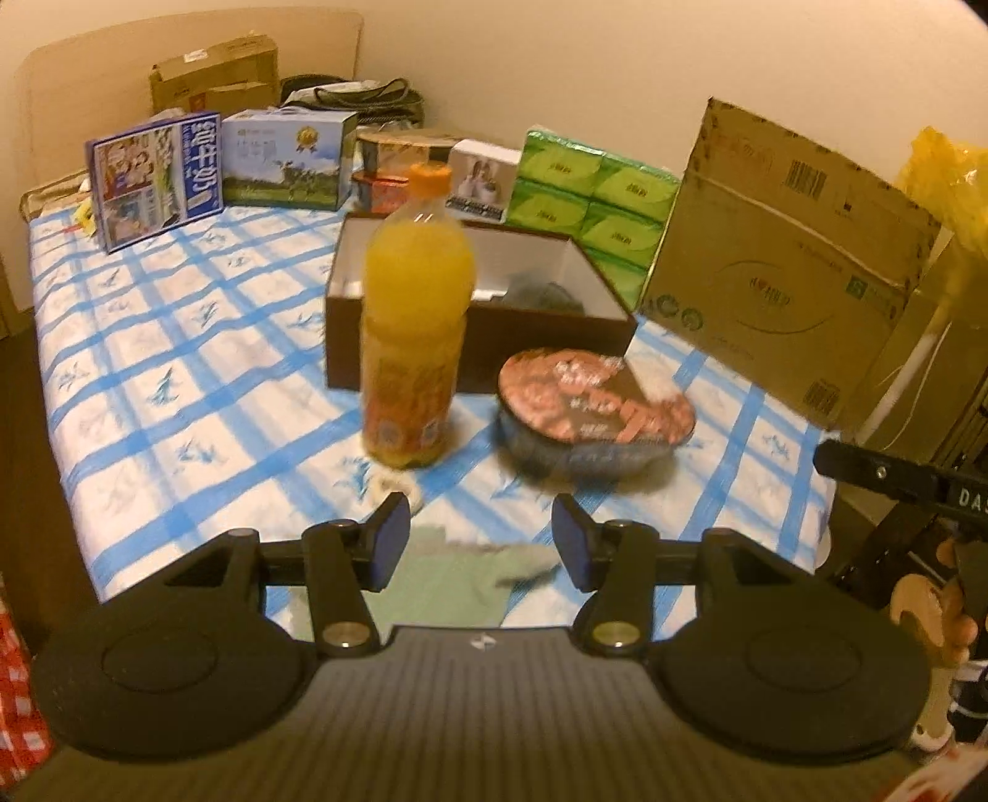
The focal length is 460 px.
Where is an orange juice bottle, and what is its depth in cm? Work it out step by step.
Location: (414, 327)
Endpoints: (361, 308), (466, 323)
Size in the image = √((466 − 361)² + (323 − 308)²) = 106 px
Real size ≈ 8.3 cm
Depth = focal length × real size / size in the image = 460 × 8.3 / 106 = 36.0 cm
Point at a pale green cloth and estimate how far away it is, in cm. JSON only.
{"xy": [460, 577], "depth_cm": 33.7}
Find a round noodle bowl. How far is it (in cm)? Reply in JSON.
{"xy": [593, 411], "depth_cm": 41.9}
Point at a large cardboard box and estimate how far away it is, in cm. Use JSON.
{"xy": [785, 266], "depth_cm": 55.7}
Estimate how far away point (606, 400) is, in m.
0.435
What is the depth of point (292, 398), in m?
0.473
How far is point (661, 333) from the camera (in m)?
0.714
